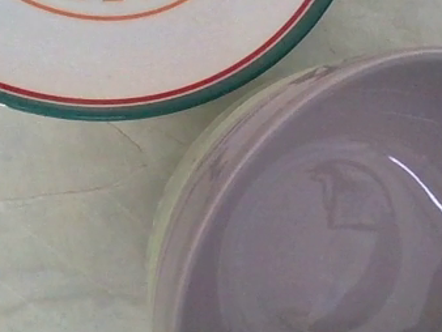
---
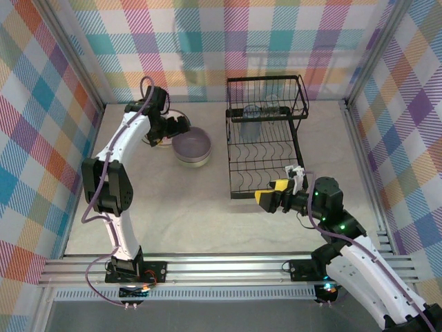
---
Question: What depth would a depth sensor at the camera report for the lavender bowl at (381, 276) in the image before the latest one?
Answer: approximately 21.1 centimeters

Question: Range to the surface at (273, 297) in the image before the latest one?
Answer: approximately 21.6 centimeters

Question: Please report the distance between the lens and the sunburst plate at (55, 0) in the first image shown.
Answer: approximately 18.9 centimeters

